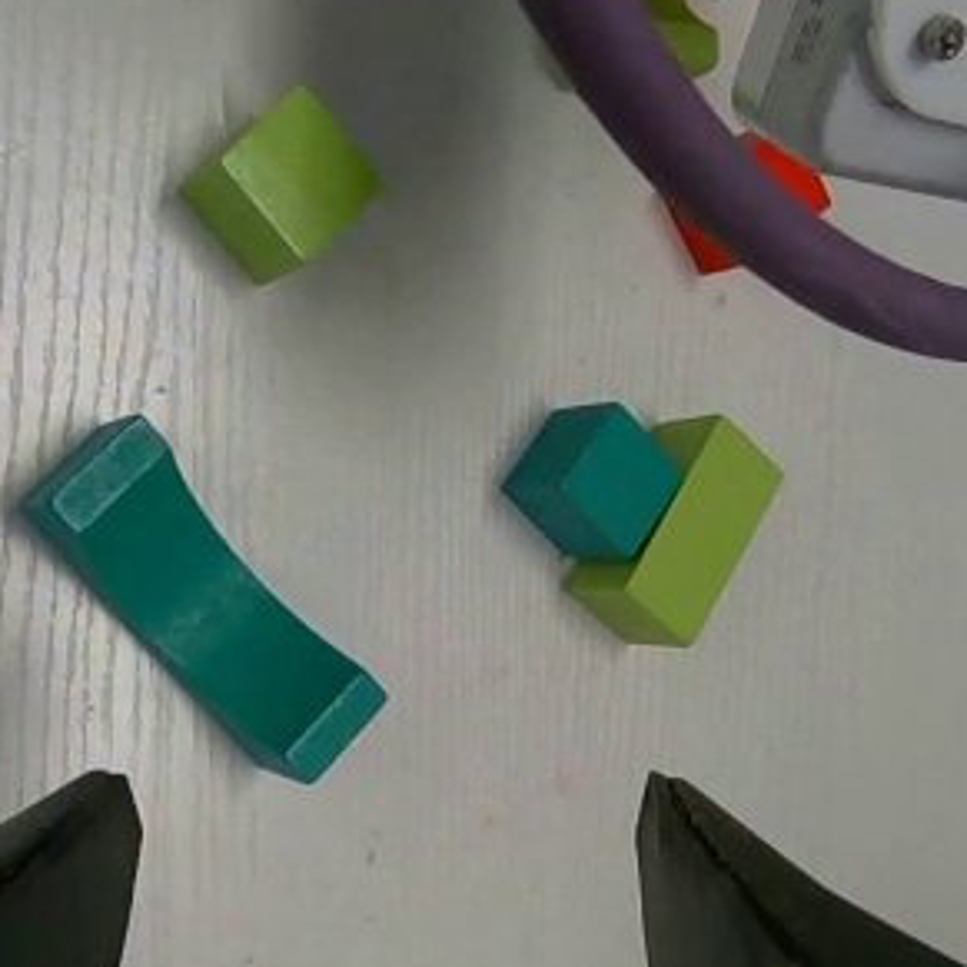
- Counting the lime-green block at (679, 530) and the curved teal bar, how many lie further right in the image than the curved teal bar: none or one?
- One
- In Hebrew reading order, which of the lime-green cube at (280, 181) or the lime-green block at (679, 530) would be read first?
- The lime-green block
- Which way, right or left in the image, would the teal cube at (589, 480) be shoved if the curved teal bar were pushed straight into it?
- Right
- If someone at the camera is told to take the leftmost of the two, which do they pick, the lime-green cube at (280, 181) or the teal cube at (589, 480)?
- The lime-green cube
